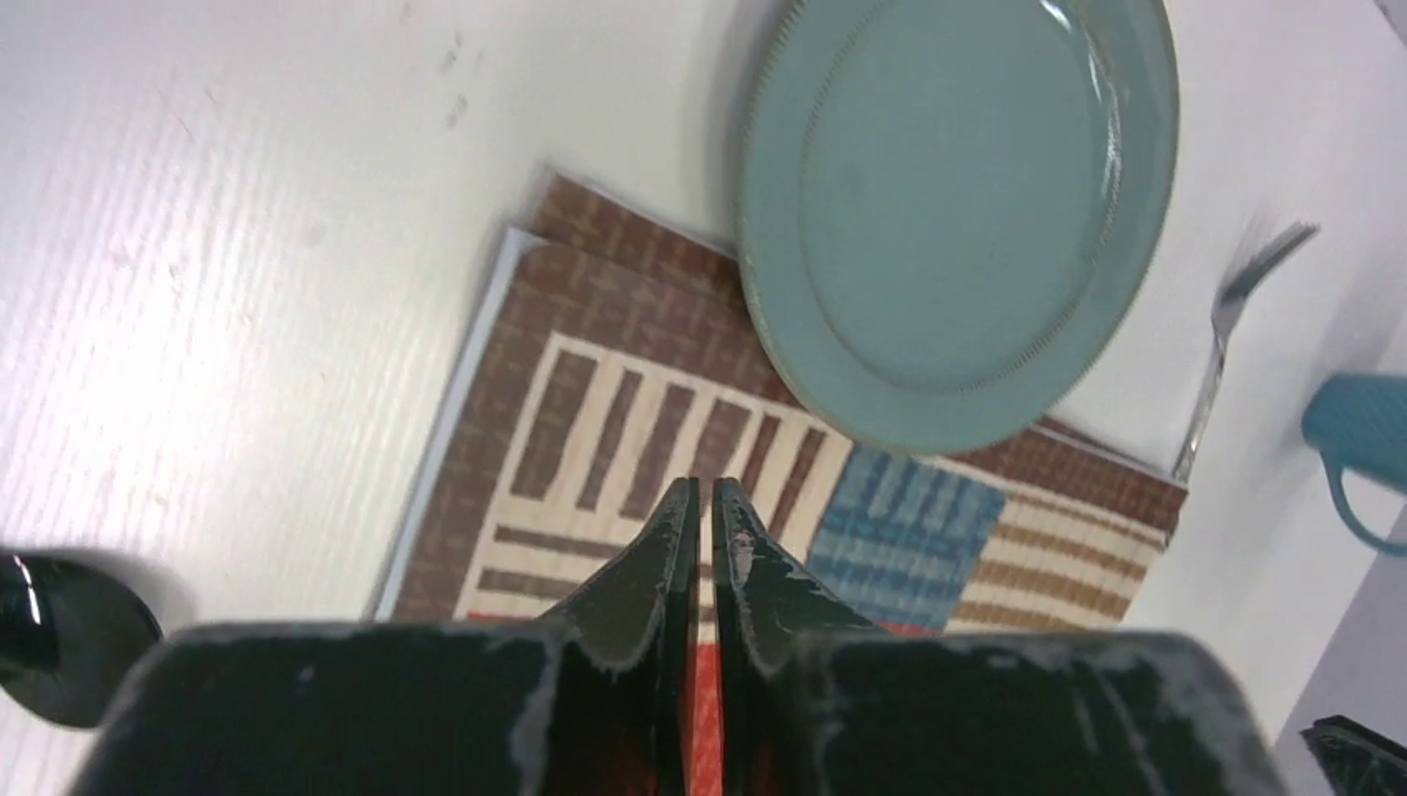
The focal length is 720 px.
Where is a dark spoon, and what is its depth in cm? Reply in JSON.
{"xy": [80, 629], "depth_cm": 19.9}
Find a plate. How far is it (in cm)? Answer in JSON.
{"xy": [959, 148], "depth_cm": 28.4}
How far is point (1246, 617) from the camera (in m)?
0.520
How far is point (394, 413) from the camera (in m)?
0.229
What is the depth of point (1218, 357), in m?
0.410
